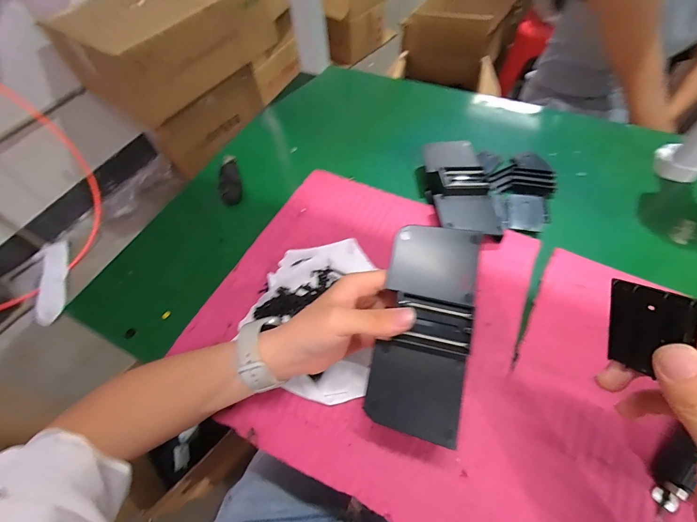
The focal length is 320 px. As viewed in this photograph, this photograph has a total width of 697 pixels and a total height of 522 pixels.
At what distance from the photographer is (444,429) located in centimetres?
23.4

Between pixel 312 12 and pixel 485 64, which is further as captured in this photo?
pixel 485 64

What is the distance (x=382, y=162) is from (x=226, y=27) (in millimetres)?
775

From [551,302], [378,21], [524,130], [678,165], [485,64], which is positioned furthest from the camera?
[378,21]

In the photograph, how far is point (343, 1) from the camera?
5.486ft

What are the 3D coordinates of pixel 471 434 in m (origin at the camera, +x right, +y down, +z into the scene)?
(0.108, 0.153, 0.281)

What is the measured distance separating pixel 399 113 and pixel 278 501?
0.789 meters

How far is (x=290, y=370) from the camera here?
0.263 m

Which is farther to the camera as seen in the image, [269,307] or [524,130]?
[524,130]

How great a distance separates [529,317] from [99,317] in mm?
550

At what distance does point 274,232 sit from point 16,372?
145.1cm

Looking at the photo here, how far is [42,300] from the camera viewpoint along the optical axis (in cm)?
130.2

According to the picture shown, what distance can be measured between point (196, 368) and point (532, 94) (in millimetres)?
991

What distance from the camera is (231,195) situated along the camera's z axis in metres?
0.456

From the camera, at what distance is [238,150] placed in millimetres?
541

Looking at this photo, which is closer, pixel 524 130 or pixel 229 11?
pixel 524 130

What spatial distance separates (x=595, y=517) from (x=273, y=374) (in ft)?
0.902

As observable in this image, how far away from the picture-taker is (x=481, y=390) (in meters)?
0.299

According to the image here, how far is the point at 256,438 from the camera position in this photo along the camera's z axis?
295mm

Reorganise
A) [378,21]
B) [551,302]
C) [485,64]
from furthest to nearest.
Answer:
[378,21], [485,64], [551,302]

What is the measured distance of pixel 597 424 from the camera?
11.01 inches

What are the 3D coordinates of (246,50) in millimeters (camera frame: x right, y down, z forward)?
(-426, -876, 1334)

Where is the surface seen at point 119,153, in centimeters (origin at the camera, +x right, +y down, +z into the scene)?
(-106.7, -50.2, 149.1)
